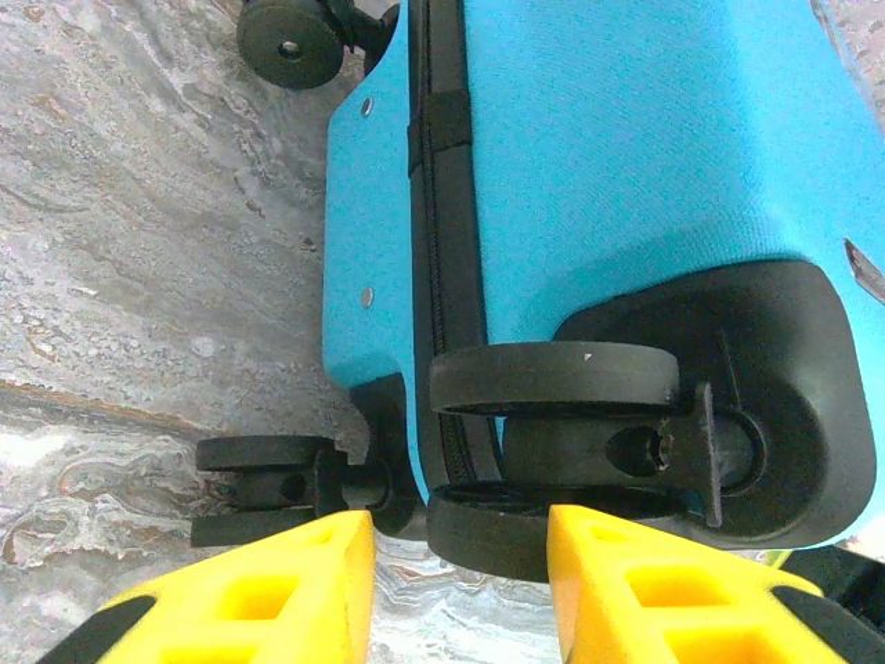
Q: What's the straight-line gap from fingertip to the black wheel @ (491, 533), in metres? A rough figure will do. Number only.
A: 0.02
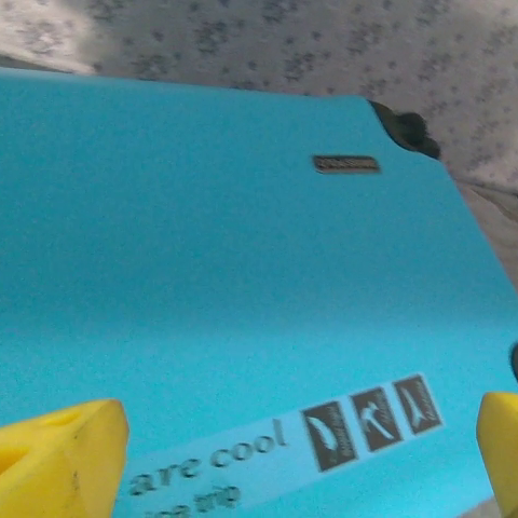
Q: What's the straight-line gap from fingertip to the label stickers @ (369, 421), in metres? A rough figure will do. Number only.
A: 0.12
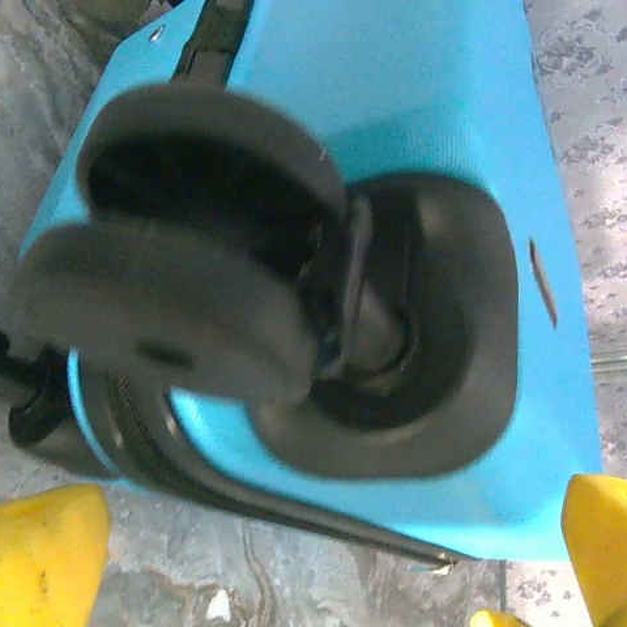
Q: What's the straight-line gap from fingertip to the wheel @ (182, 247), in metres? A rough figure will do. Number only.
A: 0.05
